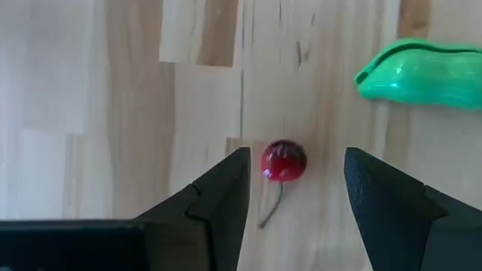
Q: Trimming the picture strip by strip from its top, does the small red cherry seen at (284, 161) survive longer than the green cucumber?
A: yes
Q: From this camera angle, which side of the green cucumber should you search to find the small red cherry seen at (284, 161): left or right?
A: left
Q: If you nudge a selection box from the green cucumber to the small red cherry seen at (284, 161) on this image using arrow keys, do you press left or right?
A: left
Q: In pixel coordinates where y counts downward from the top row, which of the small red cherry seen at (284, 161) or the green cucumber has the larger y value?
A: the small red cherry
